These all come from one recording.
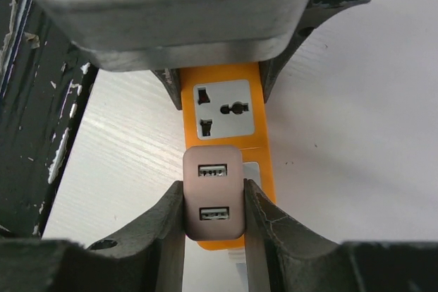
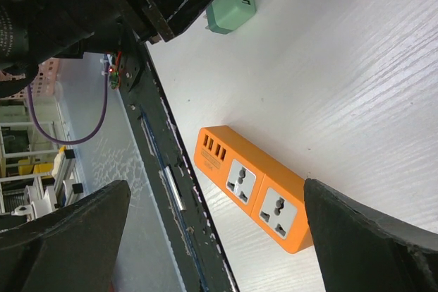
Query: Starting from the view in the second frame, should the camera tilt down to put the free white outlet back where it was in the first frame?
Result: Yes.
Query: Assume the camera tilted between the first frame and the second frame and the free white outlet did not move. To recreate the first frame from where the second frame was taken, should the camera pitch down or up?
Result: Down.
